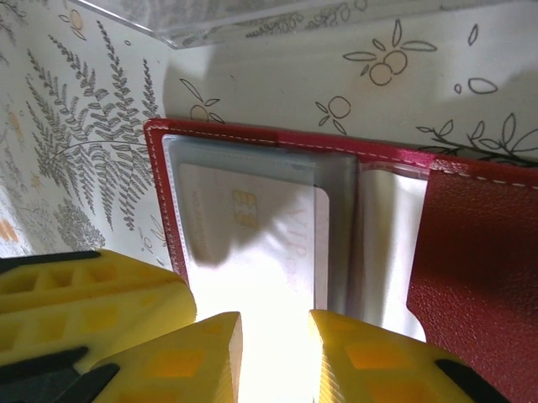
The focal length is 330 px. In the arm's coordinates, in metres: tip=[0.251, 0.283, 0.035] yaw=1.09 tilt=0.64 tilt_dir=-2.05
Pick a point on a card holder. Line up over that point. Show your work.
Card holder: at (471, 252)
Going straight down, the gripper lands at: (295, 304)
Offset right in the picture ~ 0.040 m
Offset up in the picture ~ 0.031 m
Picture right, in the arm's axes = (cos(yaw), sin(yaw)) = (cos(1.09), sin(1.09)) = (0.462, 0.887)
Picture up, in the arm's axes = (-sin(yaw), cos(yaw)) = (-0.887, 0.462)
Move = offset right * picture right + offset up * picture up = 0.040 * (0.462, 0.887) + 0.031 * (-0.887, 0.462) = (-0.009, 0.050) m
Target = tip + move = (0.251, 0.283) + (-0.009, 0.050) = (0.242, 0.333) m
Length of the move = sqrt((-0.009)**2 + 0.050**2) = 0.051 m
Lined up before moving (within 0.02 m)? 0.051 >= 0.02, so no
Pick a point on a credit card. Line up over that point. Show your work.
Credit card: at (253, 243)
Going straight down, the gripper lands at: (295, 304)
Offset right in the picture ~ -0.015 m
Offset up in the picture ~ 0.017 m
Picture right, in the arm's axes = (cos(yaw), sin(yaw)) = (cos(1.09), sin(1.09)) = (0.462, 0.887)
Picture up, in the arm's axes = (-sin(yaw), cos(yaw)) = (-0.887, 0.462)
Move = offset right * picture right + offset up * picture up = -0.015 * (0.462, 0.887) + 0.017 * (-0.887, 0.462) = (-0.022, -0.005) m
Target = tip + move = (0.251, 0.283) + (-0.022, -0.005) = (0.229, 0.278) m
Length of the move = sqrt((-0.022)**2 + (-0.005)**2) = 0.023 m
Lined up before moving (within 0.02 m)? 0.023 >= 0.02, so no
